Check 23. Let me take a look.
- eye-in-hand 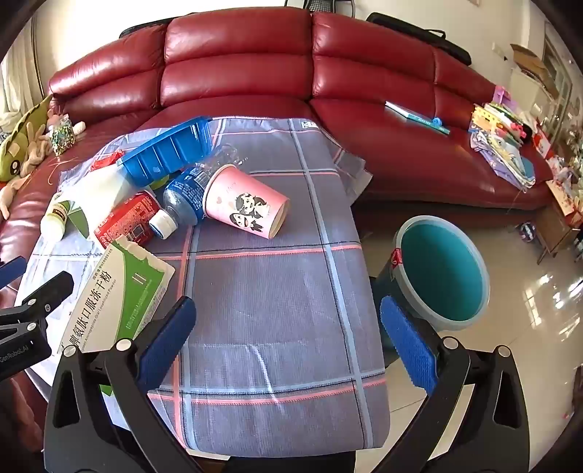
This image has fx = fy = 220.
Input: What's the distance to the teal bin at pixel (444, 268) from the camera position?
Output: Roughly 43.0cm from the viewpoint.
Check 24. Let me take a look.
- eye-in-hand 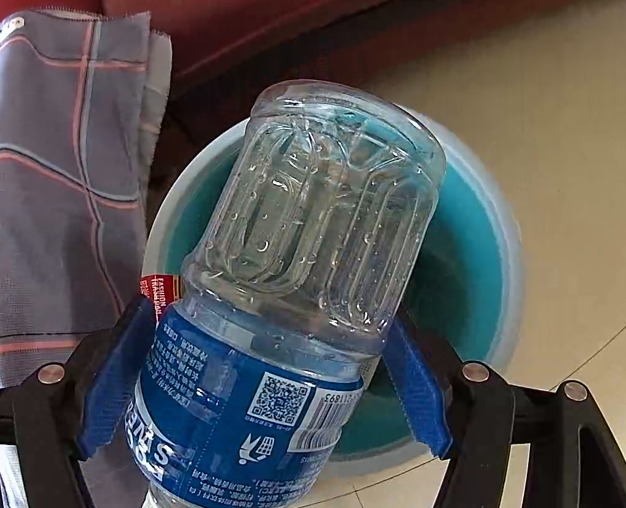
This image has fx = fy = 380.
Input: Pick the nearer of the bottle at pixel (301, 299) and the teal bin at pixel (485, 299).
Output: The bottle.
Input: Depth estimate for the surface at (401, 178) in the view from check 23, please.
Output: Approximately 56.4cm.
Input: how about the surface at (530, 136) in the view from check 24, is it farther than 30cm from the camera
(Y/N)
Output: Y
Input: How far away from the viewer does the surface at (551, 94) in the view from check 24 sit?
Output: Somewhere near 64.8cm.
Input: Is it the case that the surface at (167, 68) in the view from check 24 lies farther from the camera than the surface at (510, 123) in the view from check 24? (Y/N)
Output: N
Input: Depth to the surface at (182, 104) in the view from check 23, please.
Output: Roughly 76.2cm from the viewpoint.
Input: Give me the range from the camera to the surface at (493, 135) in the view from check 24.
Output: Looks like 65.1cm.
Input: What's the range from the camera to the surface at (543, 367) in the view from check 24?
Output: Depth: 55.5cm.
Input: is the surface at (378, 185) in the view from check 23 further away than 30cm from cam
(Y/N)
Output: Y
